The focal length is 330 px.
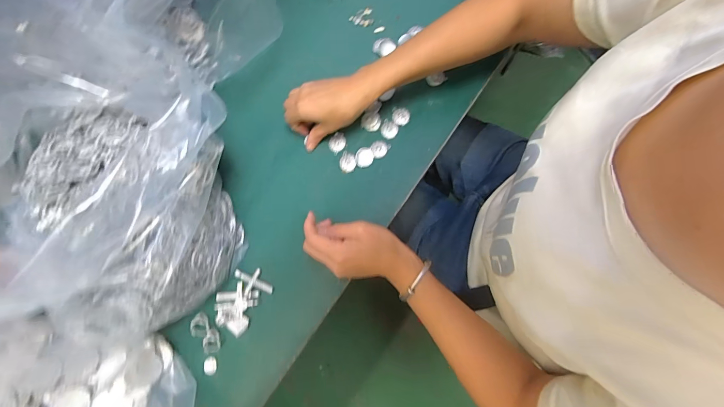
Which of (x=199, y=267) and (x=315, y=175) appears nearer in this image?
(x=199, y=267)

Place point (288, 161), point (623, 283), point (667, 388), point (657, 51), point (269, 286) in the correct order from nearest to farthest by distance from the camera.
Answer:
point (667, 388)
point (623, 283)
point (657, 51)
point (269, 286)
point (288, 161)

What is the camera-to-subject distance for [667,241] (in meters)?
0.172

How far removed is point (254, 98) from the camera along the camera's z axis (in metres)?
0.482

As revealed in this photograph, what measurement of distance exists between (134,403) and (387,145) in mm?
427

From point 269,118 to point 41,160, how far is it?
264 millimetres

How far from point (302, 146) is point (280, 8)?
0.229m

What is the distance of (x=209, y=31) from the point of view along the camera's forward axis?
522 mm

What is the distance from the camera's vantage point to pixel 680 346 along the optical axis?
156mm

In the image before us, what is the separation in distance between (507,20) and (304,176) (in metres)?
0.304

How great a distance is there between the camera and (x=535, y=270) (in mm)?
244

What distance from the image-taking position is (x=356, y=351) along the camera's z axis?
1057mm

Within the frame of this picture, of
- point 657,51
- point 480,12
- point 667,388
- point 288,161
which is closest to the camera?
point 667,388

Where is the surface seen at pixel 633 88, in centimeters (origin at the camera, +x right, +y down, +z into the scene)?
(20.0, -8.5, 24.2)

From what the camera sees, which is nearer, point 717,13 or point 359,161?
point 717,13

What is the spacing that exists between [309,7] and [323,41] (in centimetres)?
5.9

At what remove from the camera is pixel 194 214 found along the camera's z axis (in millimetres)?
378

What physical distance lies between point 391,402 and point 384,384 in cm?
5.6

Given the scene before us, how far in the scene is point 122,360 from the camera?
374mm

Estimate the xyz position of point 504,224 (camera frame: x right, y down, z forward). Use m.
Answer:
(0.126, 0.019, 0.289)

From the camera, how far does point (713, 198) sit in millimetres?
161

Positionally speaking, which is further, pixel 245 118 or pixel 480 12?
pixel 245 118

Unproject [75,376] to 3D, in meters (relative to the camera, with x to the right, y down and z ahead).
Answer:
(-0.319, 0.192, 0.365)
